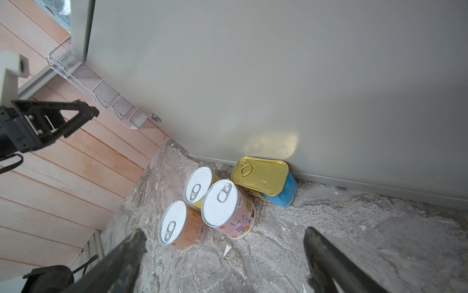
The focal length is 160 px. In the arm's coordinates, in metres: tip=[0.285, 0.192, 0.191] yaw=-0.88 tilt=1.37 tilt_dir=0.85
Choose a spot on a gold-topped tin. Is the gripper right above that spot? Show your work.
Gold-topped tin: pixel (259, 174)
Going straight down, the gripper lands at: (311, 288)
Offset right in the image ~ -0.017 m
Offset up in the image ~ 0.131 m
Image right, in the arm's axes = (cos(yaw), sin(yaw)) = (cos(-0.88), sin(-0.88)) = (0.637, -0.771)
Image up, in the arm's axes = (-sin(yaw), cos(yaw)) = (0.771, 0.637)
Move = offset right * image right + offset up * image up = -0.017 * (0.637, -0.771) + 0.131 * (0.771, 0.637) = (0.090, 0.097) m
Goal = tip + move = (0.285, 0.192) + (0.090, 0.097) = (0.375, 0.289) m
Length of the move = sqrt(0.090**2 + 0.097**2) = 0.132 m
Lined up (within 0.02 m)? 0.132 >= 0.02, so no
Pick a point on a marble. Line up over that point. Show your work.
Marble: pixel (403, 239)
Going straight down, the gripper lands at: (311, 288)
Offset right in the image ~ 0.105 m
Offset up in the image ~ 0.028 m
Image right, in the arm's axes = (cos(yaw), sin(yaw)) = (cos(-0.88), sin(-0.88)) = (0.637, -0.771)
Image up, in the arm's axes = (-sin(yaw), cos(yaw)) = (0.771, 0.637)
Move = offset right * image right + offset up * image up = 0.105 * (0.637, -0.771) + 0.028 * (0.771, 0.637) = (0.088, -0.063) m
Goal = tip + move = (0.285, 0.192) + (0.088, -0.063) = (0.373, 0.129) m
Length of the move = sqrt(0.088**2 + (-0.063)**2) = 0.108 m
Already lined up (within 0.02 m)? 0.108 >= 0.02, so no
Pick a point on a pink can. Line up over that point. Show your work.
Pink can: pixel (228, 208)
Going straight down, the gripper lands at: (311, 288)
Offset right in the image ~ -0.073 m
Offset up in the image ~ 0.090 m
Image right, in the arm's axes = (cos(yaw), sin(yaw)) = (cos(-0.88), sin(-0.88)) = (0.637, -0.771)
Image up, in the arm's axes = (-sin(yaw), cos(yaw)) = (0.771, 0.637)
Move = offset right * image right + offset up * image up = -0.073 * (0.637, -0.771) + 0.090 * (0.771, 0.637) = (0.023, 0.114) m
Goal = tip + move = (0.285, 0.192) + (0.023, 0.114) = (0.308, 0.306) m
Length of the move = sqrt(0.023**2 + 0.114**2) = 0.116 m
Already lined up (within 0.02 m)? 0.116 >= 0.02, so no
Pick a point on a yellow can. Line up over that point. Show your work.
Yellow can: pixel (202, 178)
Going straight down, the gripper lands at: (311, 288)
Offset right in the image ~ -0.133 m
Offset up in the image ~ 0.170 m
Image right, in the arm's axes = (cos(yaw), sin(yaw)) = (cos(-0.88), sin(-0.88)) = (0.637, -0.771)
Image up, in the arm's axes = (-sin(yaw), cos(yaw)) = (0.771, 0.637)
Move = offset right * image right + offset up * image up = -0.133 * (0.637, -0.771) + 0.170 * (0.771, 0.637) = (0.046, 0.211) m
Goal = tip + move = (0.285, 0.192) + (0.046, 0.211) = (0.331, 0.403) m
Length of the move = sqrt(0.046**2 + 0.211**2) = 0.216 m
Already lined up (within 0.02 m)? 0.216 >= 0.02, so no
